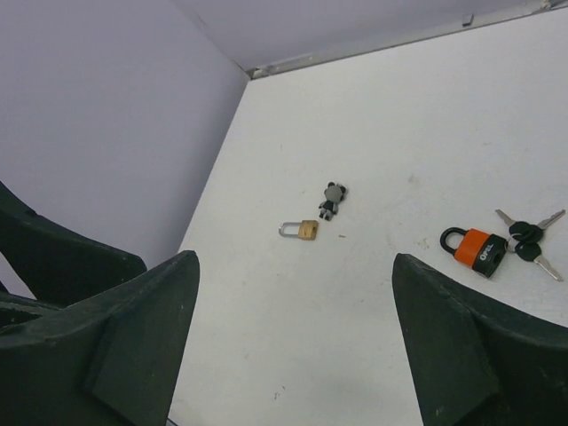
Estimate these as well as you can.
**Is the key near (x=528, y=252) on the gripper's right or left side?**
right

**Tell me whether the jaws would still fall short of the key near (x=528, y=252) once pushed 6.3 cm along their axis.**
yes

**Along the line the hand is pointing, how far ahead of the fingertips does the panda charm lie? Report lengths in cm. Just the number.**
32.4

**How far must the end effector move forward until its tips are level with the padlock near (x=478, y=253)? Report lengths in cm. Just the number.**
15.3

**need to line the fingers up with the padlock near (x=478, y=253), which way, left or right?**
right

**Do you need to move left to be aligned with the panda charm?**
no

